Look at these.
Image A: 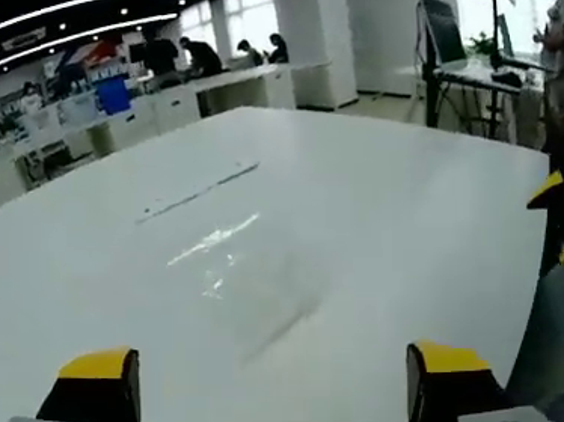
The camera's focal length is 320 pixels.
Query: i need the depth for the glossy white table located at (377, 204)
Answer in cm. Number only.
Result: 49.7
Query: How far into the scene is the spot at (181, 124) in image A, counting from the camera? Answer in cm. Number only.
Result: 252.7
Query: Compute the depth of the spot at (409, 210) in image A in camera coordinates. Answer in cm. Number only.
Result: 46.8
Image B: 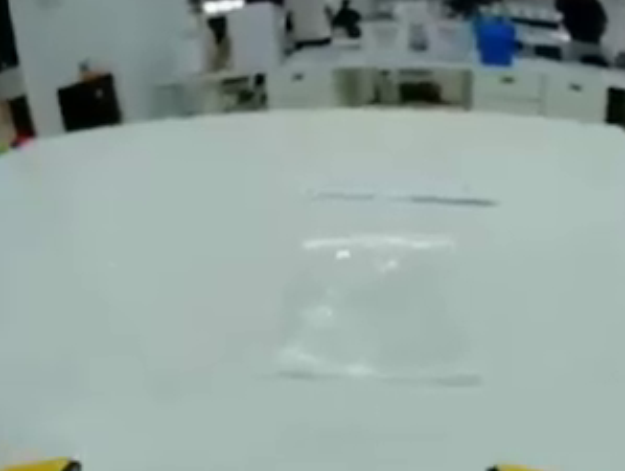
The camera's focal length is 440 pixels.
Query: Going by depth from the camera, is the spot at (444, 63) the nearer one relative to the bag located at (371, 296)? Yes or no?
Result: no
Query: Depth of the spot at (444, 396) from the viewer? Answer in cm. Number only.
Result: 29.6
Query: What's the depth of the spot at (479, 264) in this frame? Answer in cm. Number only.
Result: 45.1
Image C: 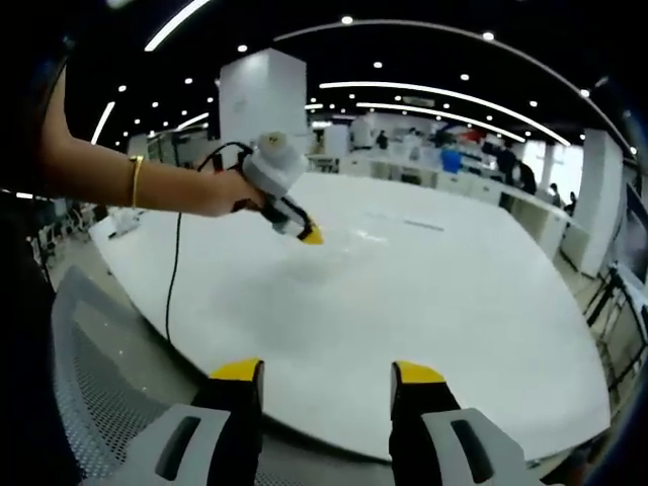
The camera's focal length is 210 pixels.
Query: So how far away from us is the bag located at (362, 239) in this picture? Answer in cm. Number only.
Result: 49.7
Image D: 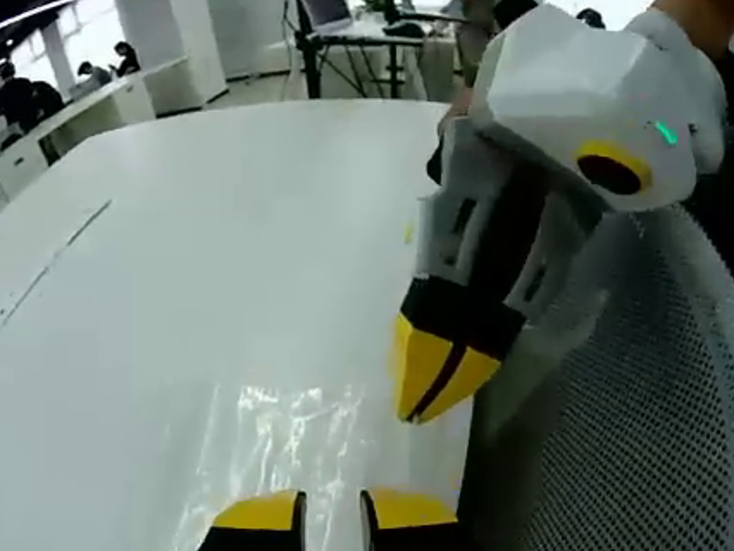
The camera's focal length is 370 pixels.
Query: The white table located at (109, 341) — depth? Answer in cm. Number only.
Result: 28.9
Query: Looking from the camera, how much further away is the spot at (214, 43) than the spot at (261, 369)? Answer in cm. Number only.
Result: 354.1
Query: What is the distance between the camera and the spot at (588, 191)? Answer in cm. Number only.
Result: 12.5
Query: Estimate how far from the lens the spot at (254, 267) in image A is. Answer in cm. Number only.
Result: 40.0
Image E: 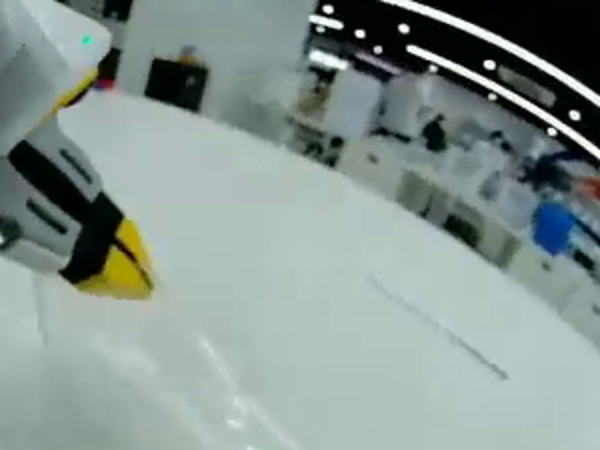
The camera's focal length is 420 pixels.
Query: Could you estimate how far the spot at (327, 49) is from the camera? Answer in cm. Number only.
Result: 506.9
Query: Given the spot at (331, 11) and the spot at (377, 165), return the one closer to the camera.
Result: spot at (377, 165)
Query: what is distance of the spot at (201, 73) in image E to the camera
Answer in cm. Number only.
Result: 263.6
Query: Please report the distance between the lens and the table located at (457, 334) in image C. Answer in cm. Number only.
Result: 25.2
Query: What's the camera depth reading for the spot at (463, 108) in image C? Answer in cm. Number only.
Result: 374.7
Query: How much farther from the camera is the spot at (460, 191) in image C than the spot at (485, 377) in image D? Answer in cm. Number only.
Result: 183.5
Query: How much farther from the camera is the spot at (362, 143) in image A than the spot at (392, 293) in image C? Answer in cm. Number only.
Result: 41.8
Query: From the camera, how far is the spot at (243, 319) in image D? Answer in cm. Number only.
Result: 30.4
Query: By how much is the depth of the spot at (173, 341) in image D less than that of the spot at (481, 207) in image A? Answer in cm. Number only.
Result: 15.5
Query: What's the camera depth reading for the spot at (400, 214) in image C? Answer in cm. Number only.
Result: 65.4
